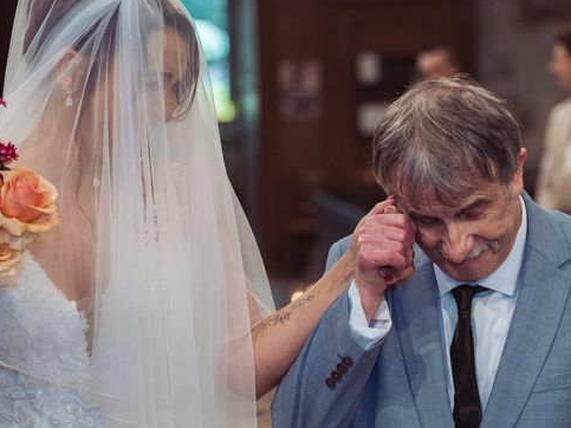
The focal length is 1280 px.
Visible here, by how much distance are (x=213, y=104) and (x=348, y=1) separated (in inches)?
357

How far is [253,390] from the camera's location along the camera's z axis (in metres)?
2.70

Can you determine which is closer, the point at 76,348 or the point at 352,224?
the point at 76,348

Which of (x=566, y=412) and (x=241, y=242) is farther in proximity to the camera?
(x=241, y=242)

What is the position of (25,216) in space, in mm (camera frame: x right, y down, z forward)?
(-492, 6, 2435)

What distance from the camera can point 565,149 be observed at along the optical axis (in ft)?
21.7

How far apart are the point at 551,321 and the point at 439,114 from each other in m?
0.44

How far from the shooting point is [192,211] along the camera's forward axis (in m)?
2.76

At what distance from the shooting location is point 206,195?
9.11 ft

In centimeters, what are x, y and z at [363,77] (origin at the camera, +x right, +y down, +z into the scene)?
(72, -126, 1185)

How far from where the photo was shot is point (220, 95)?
12.5 meters

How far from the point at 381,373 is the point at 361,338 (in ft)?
0.44

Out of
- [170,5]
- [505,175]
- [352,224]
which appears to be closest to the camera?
[505,175]

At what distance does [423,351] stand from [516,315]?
192 millimetres

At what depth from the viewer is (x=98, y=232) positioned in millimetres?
2642

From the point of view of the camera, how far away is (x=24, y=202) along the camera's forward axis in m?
2.43

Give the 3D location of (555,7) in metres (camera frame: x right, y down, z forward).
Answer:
(2.43, -1.86, 11.50)

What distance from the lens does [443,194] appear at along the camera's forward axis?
7.40 feet

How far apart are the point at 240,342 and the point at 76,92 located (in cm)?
63

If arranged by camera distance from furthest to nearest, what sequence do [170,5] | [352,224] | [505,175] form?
[352,224], [170,5], [505,175]

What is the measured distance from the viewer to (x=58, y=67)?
271 cm

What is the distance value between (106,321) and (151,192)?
0.97 feet

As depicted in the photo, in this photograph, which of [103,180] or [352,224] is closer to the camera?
[103,180]
